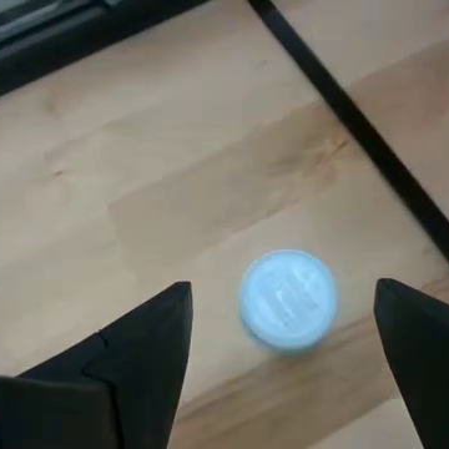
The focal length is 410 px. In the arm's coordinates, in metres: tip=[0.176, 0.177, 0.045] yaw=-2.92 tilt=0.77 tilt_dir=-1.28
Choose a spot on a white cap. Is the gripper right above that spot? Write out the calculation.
White cap: pixel (287, 299)
Going straight down, the gripper lands at: (283, 298)
Offset right in the image ≈ 0.001 m
Offset up in the image ≈ -0.001 m
Image right, in the arm's axes = (cos(yaw), sin(yaw)) = (cos(-2.92), sin(-2.92)) = (-0.976, -0.220)
Image up, in the arm's axes = (-sin(yaw), cos(yaw)) = (0.220, -0.976)
Move = offset right * image right + offset up * image up = 0.001 * (-0.976, -0.220) + (-0.001) * (0.220, -0.976) = (-0.001, 0.001) m
Target = tip + move = (0.176, 0.177) + (-0.001, 0.001) = (0.175, 0.178) m
Distance to move = sqrt((-0.001)^2 + 0.001^2) = 0.001 m
Lined up (within 0.02 m)? 0.001 < 0.02, so yes
